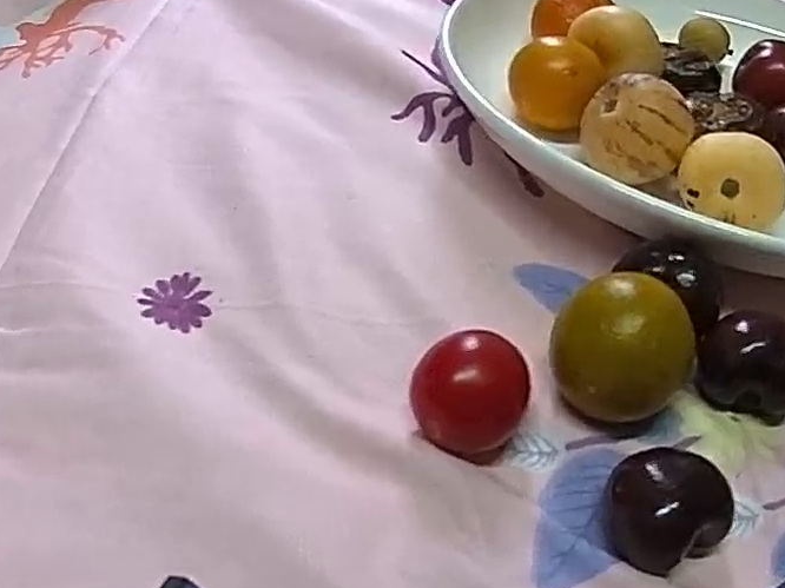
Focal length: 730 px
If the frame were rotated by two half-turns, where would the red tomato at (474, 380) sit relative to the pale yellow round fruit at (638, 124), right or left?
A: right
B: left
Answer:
B
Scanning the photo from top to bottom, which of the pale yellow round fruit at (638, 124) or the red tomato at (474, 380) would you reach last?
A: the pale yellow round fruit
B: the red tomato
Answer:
B
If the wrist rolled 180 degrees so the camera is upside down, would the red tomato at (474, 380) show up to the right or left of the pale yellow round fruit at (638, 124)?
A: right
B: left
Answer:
A
